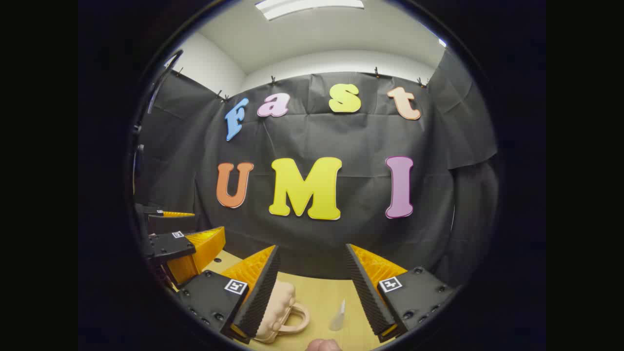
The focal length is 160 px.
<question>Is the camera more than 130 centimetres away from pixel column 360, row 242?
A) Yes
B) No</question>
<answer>B</answer>
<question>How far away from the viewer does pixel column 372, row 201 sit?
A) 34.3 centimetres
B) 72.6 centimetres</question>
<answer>B</answer>
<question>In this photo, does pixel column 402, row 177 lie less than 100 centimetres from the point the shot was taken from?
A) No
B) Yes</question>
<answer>B</answer>
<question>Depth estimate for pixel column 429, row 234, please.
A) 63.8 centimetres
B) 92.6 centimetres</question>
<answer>A</answer>
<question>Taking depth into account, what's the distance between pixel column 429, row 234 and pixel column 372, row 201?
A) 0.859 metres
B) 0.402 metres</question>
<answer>B</answer>
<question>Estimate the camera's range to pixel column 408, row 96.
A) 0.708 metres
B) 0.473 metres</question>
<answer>A</answer>
